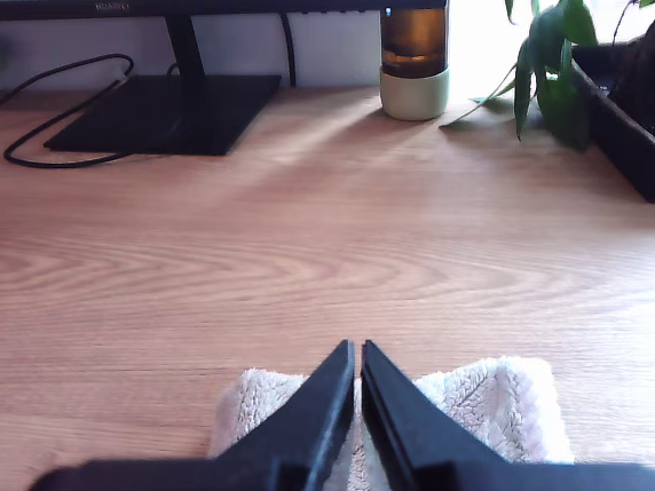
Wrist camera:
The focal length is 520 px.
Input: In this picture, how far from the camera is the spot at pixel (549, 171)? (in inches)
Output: 15.0
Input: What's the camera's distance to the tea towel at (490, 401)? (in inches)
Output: 9.0
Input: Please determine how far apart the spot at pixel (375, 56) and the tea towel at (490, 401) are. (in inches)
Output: 16.5
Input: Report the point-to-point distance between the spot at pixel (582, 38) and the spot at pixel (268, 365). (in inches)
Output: 13.1
